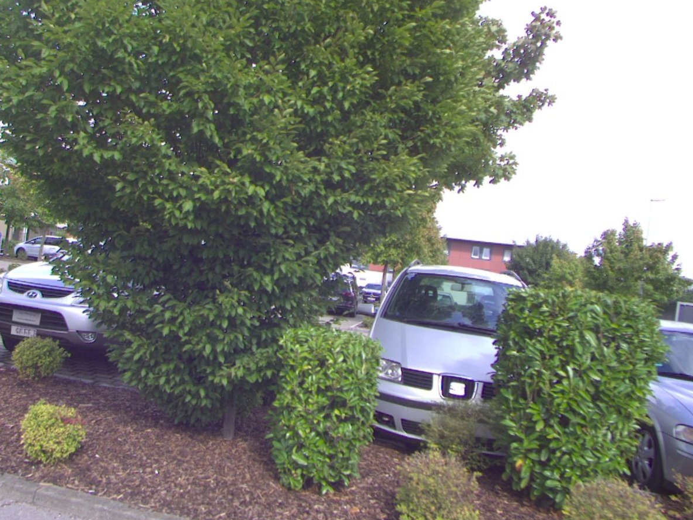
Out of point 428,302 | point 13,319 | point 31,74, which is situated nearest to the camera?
point 31,74

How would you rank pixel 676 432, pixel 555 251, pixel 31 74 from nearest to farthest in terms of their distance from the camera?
1. pixel 31 74
2. pixel 676 432
3. pixel 555 251

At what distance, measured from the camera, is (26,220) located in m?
30.1

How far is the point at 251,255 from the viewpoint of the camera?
3464mm

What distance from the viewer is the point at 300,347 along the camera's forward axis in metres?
3.46

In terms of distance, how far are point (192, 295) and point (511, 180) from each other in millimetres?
5880

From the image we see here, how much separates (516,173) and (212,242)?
6325mm

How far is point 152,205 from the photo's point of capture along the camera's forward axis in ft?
10.0

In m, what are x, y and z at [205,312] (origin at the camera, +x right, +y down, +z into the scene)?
(-0.87, 0.31, 3.45)

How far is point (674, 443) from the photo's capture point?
4.73 metres

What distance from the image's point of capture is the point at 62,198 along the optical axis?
335 centimetres

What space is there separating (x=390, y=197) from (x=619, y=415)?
1.95 metres

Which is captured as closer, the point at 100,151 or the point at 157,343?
the point at 100,151

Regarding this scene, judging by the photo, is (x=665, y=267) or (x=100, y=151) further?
(x=665, y=267)

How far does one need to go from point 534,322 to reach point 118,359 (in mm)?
5591

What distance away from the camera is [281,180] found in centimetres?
301

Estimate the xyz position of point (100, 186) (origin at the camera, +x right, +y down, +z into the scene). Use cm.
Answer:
(-144, -42, 323)

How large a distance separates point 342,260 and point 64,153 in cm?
192

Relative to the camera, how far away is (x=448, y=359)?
15.9 ft

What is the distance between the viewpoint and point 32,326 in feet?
19.3

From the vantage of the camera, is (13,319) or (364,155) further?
(13,319)

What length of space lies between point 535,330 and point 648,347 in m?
0.64

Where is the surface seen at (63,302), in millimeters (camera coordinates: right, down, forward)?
(-3099, 443, 5960)
